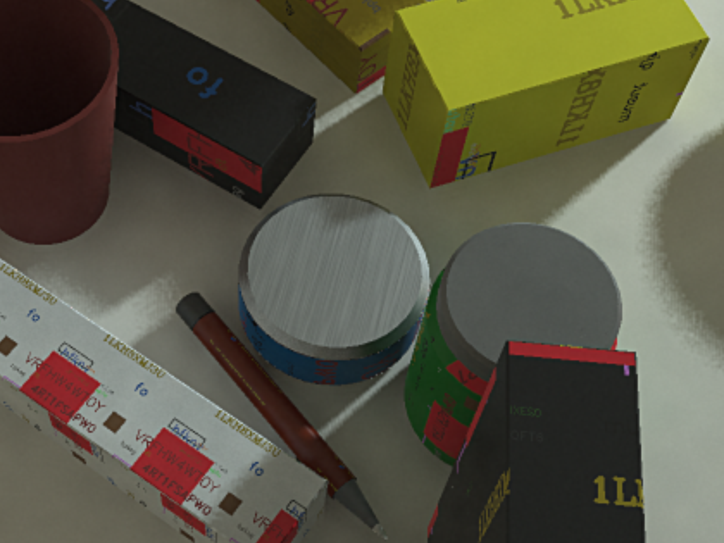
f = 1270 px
Looking through the camera, the cup seen at [21, 87] is about 58.9 cm away.
The photo places the surface at [266, 4] at a depth of 67.5 cm.
Between the surface at [71, 511] and the box seen at [542, 538], the object deeper in the scene is the surface at [71, 511].
Measured from the camera, the surface at [342, 157] is 63.6 cm away.
The distance from the camera to the surface at [123, 438] comes out to 51.2 cm.
